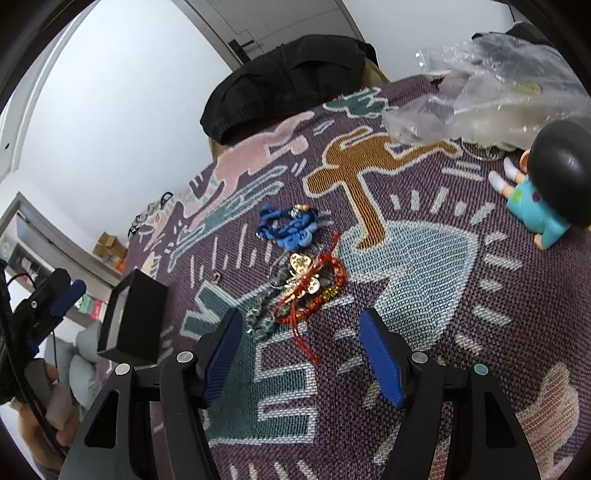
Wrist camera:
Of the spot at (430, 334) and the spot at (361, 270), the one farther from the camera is the spot at (361, 270).
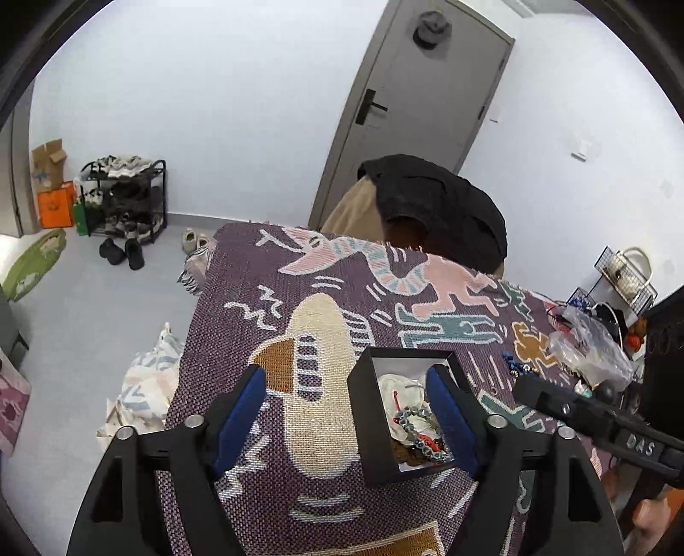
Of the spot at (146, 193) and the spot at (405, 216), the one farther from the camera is the spot at (146, 193).
